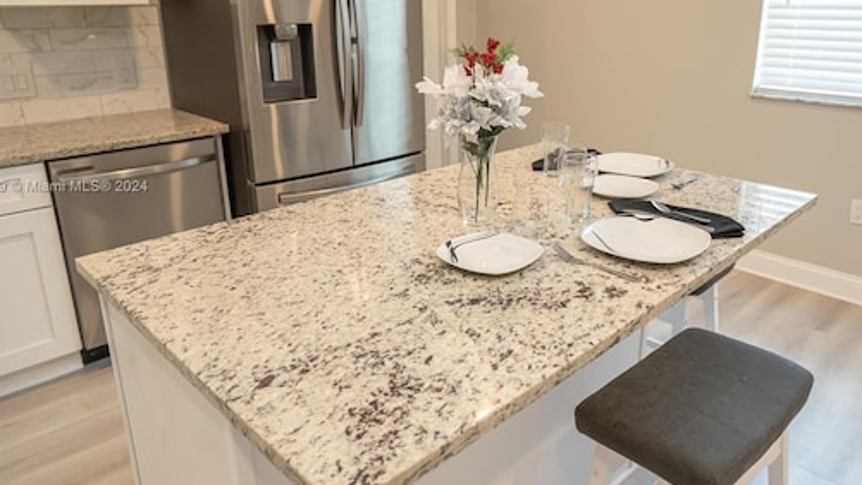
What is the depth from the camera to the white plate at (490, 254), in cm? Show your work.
Edge pixels: (436, 253), (543, 253)
Actual size across the view ≈ 23.1 cm
Apparent size = 543 - 436 = 107 px
Focal length ≈ 600 px
Distance from the camera = focal length × actual size / apparent size = 600 × 23.1 / 107 = 129.5 cm
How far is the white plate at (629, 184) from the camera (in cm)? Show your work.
Edge pixels: (593, 184), (658, 190)
Actual size across the view ≈ 19.2 cm
Apparent size = √((658 - 593)² + (190 - 184)²) = 65 px
Distance from the camera = focal length × actual size / apparent size = 600 × 19.2 / 65 = 177.2 cm
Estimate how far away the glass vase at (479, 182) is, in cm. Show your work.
Edge pixels: (477, 139), (476, 229)
Actual size across the view ≈ 22.6 cm
Apparent size = √((477 - 476)² + (229 - 139)²) = 90 px
Distance from the camera = focal length × actual size / apparent size = 600 × 22.6 / 90 = 150.7 cm
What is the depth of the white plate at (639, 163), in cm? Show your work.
Edge pixels: (596, 160), (672, 169)
Actual size across the view ≈ 24.9 cm
Apparent size = √((672 - 596)² + (169 - 160)²) = 77 px
Distance from the camera = focal length × actual size / apparent size = 600 × 24.9 / 77 = 194.0 cm
